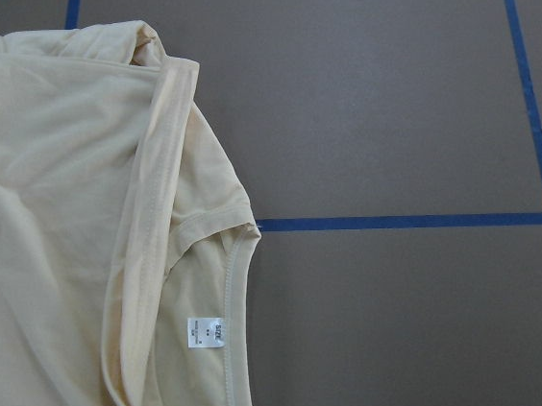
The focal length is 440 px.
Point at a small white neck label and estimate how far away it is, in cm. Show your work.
Pixel: (205, 330)
Edge pixels: (187, 333), (224, 331)
Size in pixels = √((224 - 187)² + (333 - 331)²) = 37 px
Physical size ≈ 2.5 cm
Depth = focal length · physical size / size in pixels = 440 · 2.5 / 37 = 29.7 cm
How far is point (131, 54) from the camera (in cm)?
36.5
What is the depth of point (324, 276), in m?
0.33
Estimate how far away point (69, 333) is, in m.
0.31
